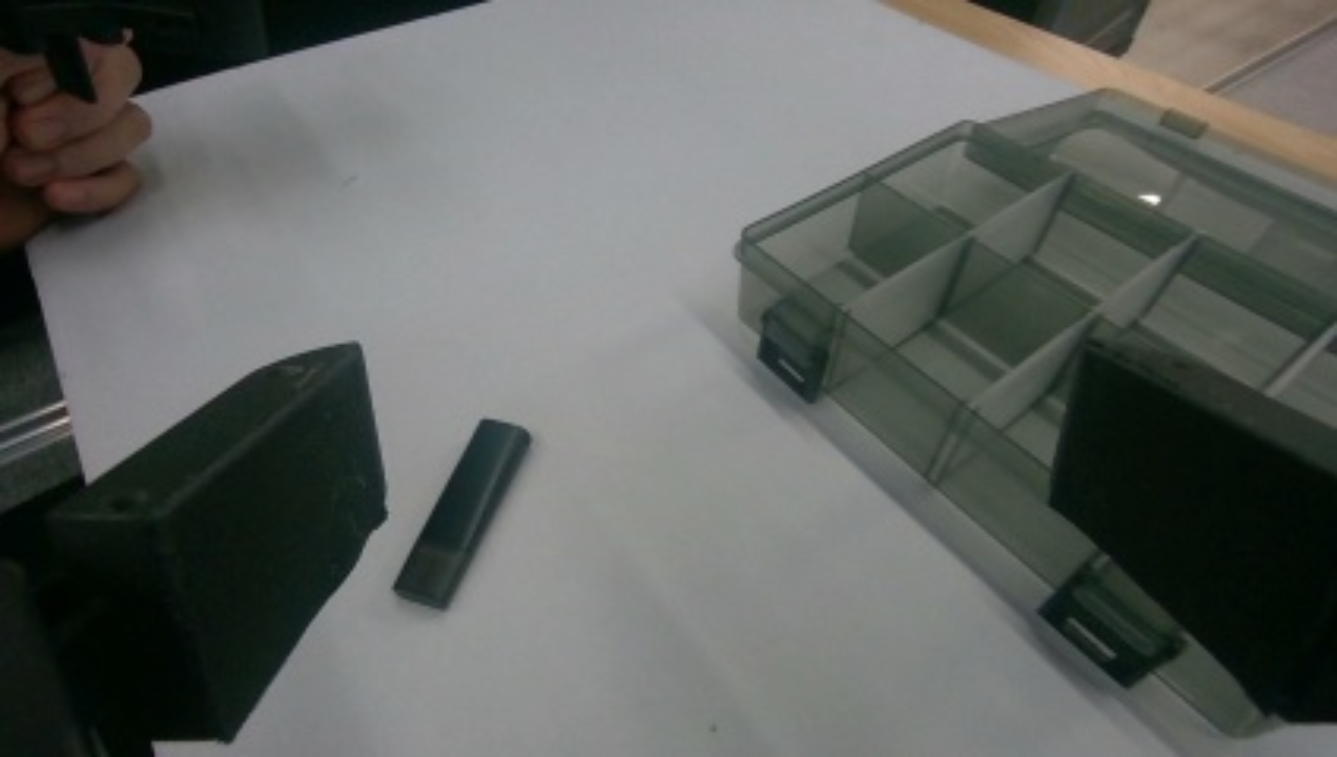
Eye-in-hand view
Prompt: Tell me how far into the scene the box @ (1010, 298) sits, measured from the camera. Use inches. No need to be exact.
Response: 9 in

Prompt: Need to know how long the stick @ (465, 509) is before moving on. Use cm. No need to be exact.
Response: 6 cm

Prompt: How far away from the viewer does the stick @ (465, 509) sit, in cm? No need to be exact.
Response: 21 cm

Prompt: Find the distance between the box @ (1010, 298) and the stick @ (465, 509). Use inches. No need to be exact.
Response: 8 in

